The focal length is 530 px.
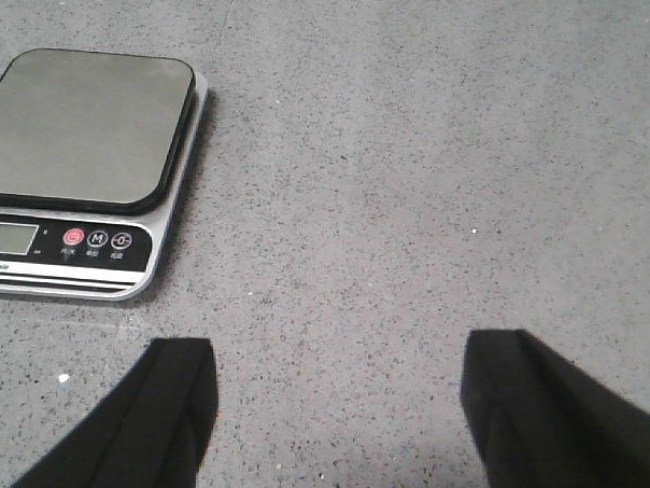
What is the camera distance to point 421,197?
390 mm

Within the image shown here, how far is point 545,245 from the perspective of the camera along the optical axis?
372 mm

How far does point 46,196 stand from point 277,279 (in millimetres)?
150

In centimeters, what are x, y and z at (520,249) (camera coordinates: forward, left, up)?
(36.8, -13.5, -0.4)

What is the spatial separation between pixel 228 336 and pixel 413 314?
115 millimetres

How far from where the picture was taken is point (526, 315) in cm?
34.0

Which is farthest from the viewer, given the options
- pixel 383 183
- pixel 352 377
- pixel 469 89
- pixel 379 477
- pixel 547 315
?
pixel 469 89

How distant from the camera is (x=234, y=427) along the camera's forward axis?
29.1cm

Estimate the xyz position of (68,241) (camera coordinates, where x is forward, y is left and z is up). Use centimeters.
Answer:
(32.5, 15.6, 0.1)

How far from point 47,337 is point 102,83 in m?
0.18

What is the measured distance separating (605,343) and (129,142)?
33.1 cm

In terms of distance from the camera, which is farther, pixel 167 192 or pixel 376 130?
pixel 376 130

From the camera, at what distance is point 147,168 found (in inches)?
13.52

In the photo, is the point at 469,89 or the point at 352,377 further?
the point at 469,89

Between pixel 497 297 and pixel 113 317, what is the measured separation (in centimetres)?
24.1

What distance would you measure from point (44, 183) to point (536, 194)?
0.34 metres

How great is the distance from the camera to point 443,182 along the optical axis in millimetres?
399

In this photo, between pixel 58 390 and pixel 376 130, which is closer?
pixel 58 390

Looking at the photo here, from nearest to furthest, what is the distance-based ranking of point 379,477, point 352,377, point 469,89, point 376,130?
point 379,477, point 352,377, point 376,130, point 469,89

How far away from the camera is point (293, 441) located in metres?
0.29

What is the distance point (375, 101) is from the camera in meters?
0.45

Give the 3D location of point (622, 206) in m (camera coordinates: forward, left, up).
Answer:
(0.396, -0.221, 0.028)

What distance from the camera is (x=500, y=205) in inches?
15.36
